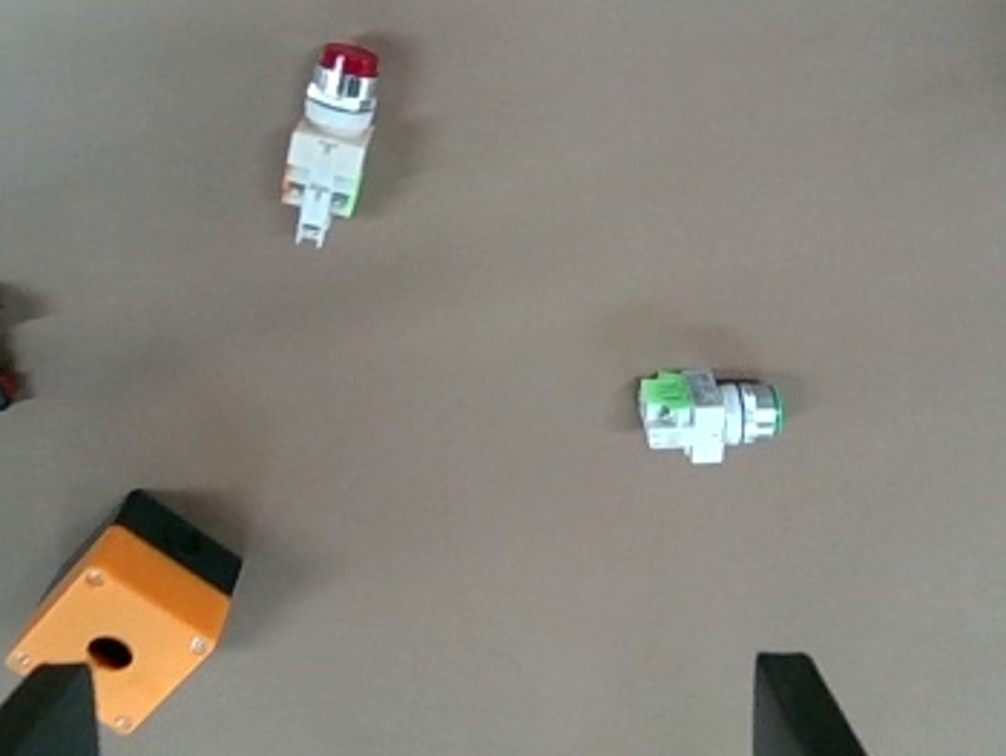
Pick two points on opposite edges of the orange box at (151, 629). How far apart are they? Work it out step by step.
True span ≈ 7.5 cm
Endpoints: (68, 572), (200, 664)
Apparent span = √((200 − 68)² + (664 − 572)²) = 161 px
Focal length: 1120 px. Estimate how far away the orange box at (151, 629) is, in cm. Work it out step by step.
Depth = focal length × true span ÷ apparent span = 1120 × 7.5 ÷ 161 = 52.2 cm
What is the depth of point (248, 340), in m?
0.531
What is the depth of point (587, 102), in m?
0.483
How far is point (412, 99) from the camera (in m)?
0.483
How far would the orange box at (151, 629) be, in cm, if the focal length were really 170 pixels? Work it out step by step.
Depth = focal length × true span ÷ apparent span = 170 × 7.5 ÷ 161 = 7.9 cm
